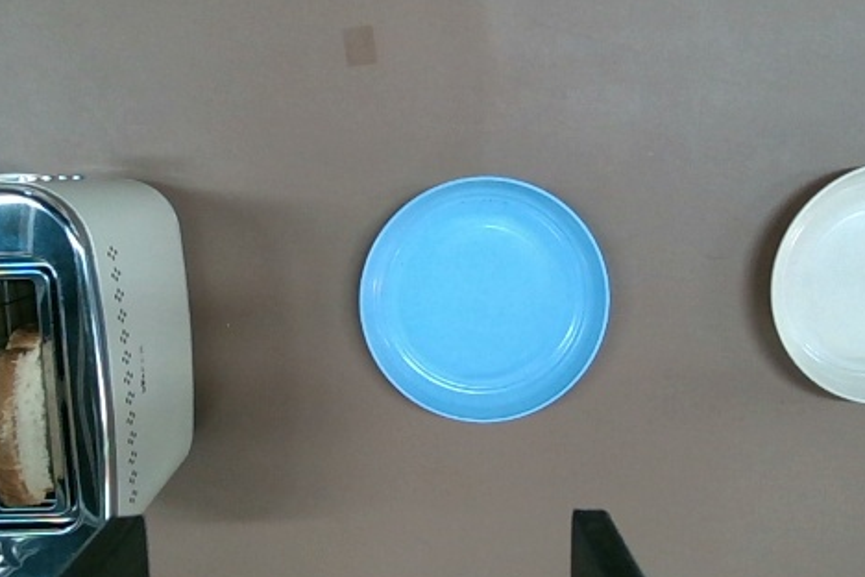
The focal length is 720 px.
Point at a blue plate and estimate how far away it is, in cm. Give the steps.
Location: (483, 276)
Edge pixels: (361, 299), (609, 299)
Apparent size = 609 - 361 = 248 px
True size ≈ 19.8 cm
Depth = focal length · true size / apparent size = 720 · 19.8 / 248 = 57.5 cm
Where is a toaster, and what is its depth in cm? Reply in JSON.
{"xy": [73, 257], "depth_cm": 40.8}
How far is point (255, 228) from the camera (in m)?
0.585
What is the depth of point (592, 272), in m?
0.571
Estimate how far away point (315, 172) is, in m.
0.579
